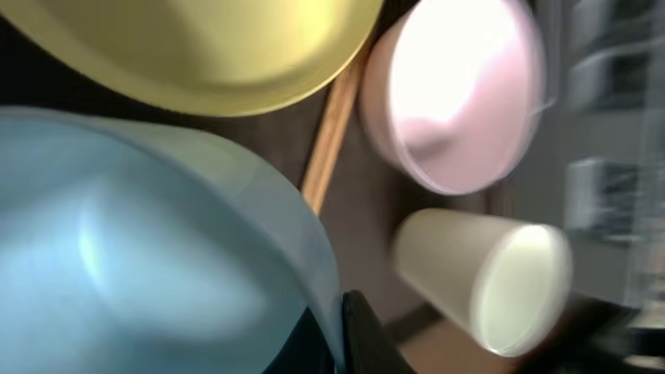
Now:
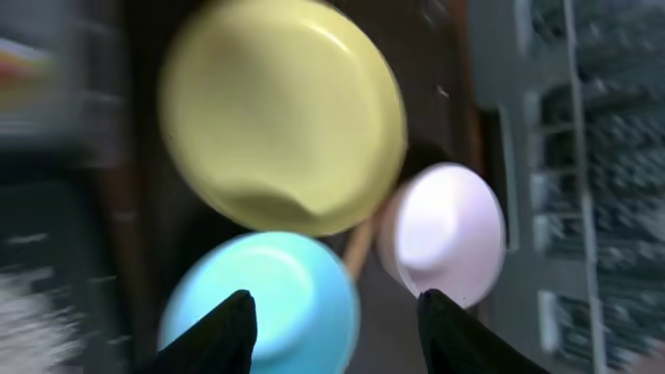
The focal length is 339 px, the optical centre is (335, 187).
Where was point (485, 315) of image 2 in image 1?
[499, 195]
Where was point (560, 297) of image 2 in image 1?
[606, 163]
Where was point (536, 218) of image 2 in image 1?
[583, 60]
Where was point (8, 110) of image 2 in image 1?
out of view
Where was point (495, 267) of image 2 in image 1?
[522, 133]
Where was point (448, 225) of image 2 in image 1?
[457, 84]
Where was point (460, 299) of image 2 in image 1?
[477, 179]
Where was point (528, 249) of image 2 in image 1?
[562, 107]
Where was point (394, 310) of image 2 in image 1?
[389, 201]
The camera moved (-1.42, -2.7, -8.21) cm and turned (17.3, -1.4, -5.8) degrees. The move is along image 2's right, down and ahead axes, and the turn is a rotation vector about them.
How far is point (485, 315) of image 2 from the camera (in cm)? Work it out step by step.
Same point in image 1: (499, 195)
Lens distortion: small
Without the rotation = (499, 195) rotated by (-17.3, 1.4, 5.8) degrees = (513, 321)
Disparity in x = 513 - 485 = 28 px
Pixels from centre = 513 - 335 = 178 px
Depth = (focal length × move right - pixels from centre × move ahead) / disparity = (339 × (-1.42) - 178 × (-8.21)) / 28 = (-481.38 - (-1461.38)) / 28 = 980 / 28 = 35.0 cm
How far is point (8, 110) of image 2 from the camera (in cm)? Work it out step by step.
Same point in image 1: out of view, so can't triangulate
Estimated depth ≈ 18.1 cm
